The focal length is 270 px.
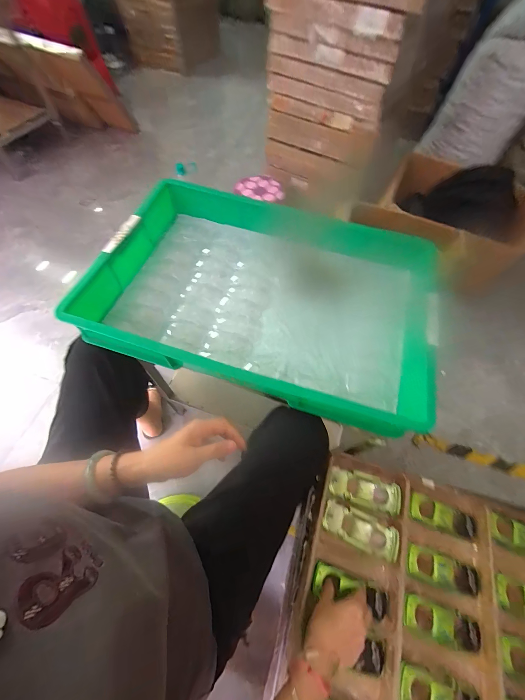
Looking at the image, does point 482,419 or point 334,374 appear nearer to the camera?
point 334,374

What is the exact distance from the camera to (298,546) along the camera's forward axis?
0.53 metres

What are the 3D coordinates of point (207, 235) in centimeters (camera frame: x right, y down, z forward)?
(-11.8, -24.5, 58.6)

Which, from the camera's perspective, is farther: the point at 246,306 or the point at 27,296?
the point at 27,296

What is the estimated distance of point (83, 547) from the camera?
0.22 metres

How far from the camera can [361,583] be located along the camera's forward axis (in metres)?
0.46

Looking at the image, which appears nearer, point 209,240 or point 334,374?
point 334,374

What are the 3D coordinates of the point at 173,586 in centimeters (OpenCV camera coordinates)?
(-10.3, 27.4, 31.7)

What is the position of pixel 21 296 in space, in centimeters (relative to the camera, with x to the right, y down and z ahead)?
(-96.3, -21.3, 109.5)

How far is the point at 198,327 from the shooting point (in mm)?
491

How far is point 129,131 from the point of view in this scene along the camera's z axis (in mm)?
1690

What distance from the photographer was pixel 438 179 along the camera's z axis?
1.13m

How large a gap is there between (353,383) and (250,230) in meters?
0.38

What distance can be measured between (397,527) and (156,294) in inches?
24.49

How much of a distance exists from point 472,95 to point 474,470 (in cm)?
154.3

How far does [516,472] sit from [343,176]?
51.93 inches

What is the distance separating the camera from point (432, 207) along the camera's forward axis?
1.12 metres

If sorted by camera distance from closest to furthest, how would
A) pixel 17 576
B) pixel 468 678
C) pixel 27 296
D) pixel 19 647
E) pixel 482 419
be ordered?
pixel 19 647 → pixel 17 576 → pixel 468 678 → pixel 482 419 → pixel 27 296

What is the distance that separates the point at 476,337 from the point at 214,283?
3.637ft

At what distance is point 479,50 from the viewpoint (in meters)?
1.12

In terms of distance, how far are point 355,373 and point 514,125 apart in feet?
5.17

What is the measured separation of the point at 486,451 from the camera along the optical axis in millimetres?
907

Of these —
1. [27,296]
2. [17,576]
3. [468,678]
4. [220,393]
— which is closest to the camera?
[17,576]
